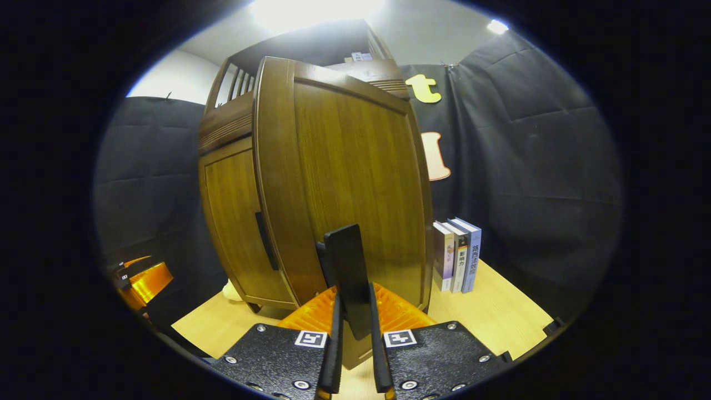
What distance is the surface at (x=506, y=249) from the camera at? Answer: The distance from the camera to the surface at (x=506, y=249) comes out to 56.8 cm.
Can you tell how far the surface at (x=492, y=193) is from the camera? Answer: Relative to the camera, the surface at (x=492, y=193) sits at a depth of 65.4 cm.
Work out how far the surface at (x=234, y=108) is from the surface at (x=506, y=249). Answer: A string stretched from the surface at (x=234, y=108) to the surface at (x=506, y=249) would measure 114.5 cm.
What's the camera depth reading for the surface at (x=278, y=310)? Answer: The z-distance from the camera to the surface at (x=278, y=310) is 47.5 cm.
farther from camera: the surface at (x=234, y=108) or the surface at (x=454, y=258)? Answer: Of the surface at (x=234, y=108) and the surface at (x=454, y=258), the one with the larger depth is the surface at (x=454, y=258).
distance camera the surface at (x=479, y=295) Answer: The z-distance from the camera to the surface at (x=479, y=295) is 39.6 cm.
